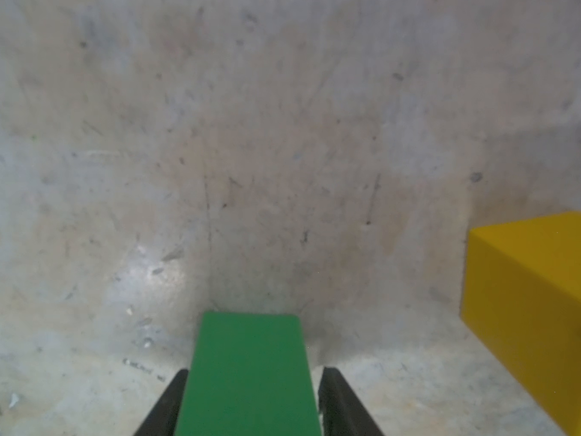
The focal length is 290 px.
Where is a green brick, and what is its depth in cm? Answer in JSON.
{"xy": [247, 407], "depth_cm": 6.7}
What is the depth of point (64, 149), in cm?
7.5
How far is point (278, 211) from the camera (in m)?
0.082
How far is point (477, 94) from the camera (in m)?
0.072
